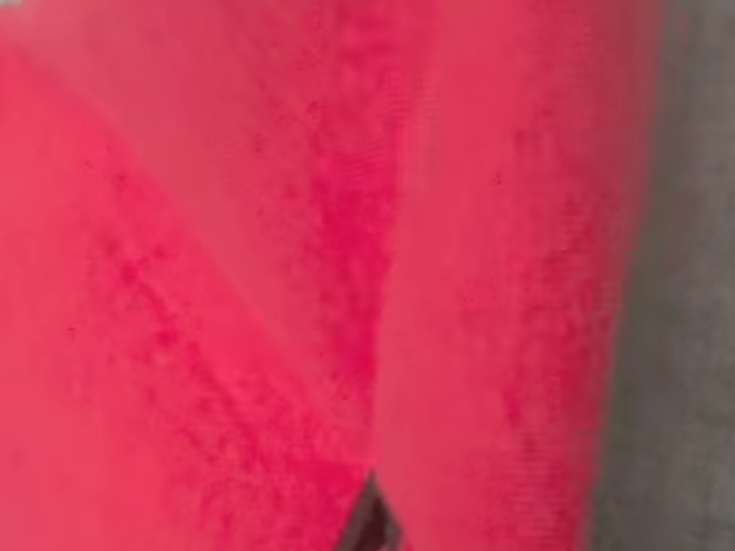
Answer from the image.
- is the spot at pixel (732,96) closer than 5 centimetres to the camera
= No.
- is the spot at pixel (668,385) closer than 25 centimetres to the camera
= Yes.
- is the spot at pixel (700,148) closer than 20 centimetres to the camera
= Yes.
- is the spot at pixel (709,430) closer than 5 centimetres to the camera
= No.
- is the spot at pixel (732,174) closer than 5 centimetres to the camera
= No.
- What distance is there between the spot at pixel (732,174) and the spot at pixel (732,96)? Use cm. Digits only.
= 0.9
